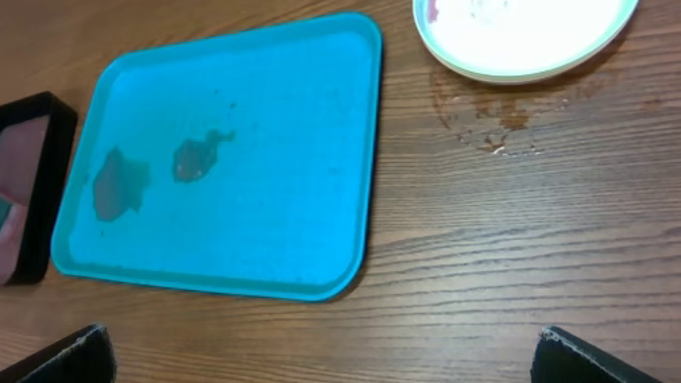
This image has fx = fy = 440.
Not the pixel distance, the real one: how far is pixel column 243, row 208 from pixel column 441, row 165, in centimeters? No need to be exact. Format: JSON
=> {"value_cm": 20}
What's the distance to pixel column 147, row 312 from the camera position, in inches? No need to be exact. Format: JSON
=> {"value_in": 18}
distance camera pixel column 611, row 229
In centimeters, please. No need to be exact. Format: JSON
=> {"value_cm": 33}
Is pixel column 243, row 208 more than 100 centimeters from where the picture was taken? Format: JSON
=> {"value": false}
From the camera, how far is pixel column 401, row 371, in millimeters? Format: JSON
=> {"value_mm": 352}
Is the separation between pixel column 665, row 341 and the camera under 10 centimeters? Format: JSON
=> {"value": false}
